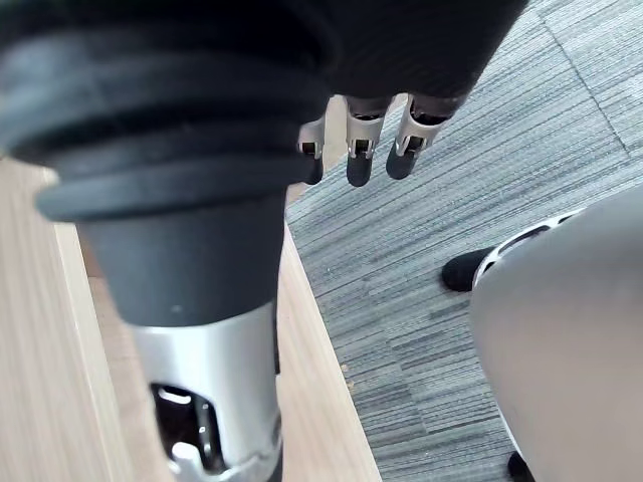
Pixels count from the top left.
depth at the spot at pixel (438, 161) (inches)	23
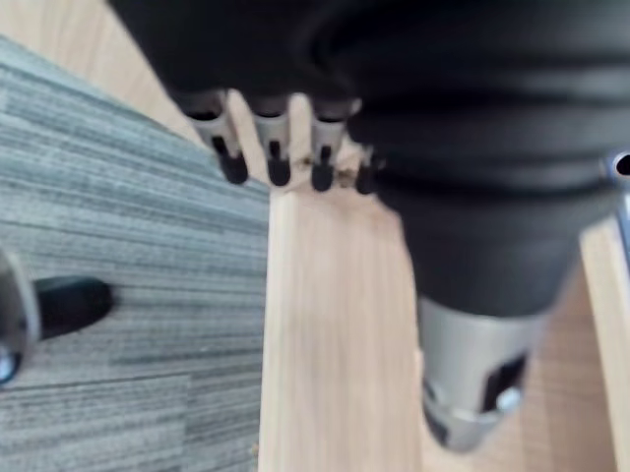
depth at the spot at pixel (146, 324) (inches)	16
